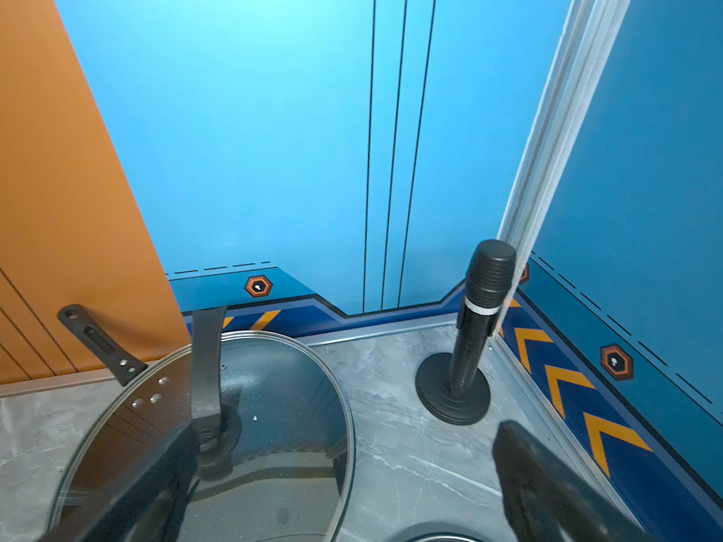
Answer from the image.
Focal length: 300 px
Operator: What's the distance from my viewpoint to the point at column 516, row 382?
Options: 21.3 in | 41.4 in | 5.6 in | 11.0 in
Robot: 21.3 in
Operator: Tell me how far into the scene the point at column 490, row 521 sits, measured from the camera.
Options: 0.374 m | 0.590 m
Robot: 0.374 m
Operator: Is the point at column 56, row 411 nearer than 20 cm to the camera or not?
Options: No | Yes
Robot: No
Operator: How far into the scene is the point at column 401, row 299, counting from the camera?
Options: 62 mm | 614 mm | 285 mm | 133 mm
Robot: 614 mm
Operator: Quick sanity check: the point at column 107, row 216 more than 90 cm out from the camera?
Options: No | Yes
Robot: No
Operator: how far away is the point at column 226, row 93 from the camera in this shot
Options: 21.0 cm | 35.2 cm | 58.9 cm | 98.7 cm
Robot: 35.2 cm
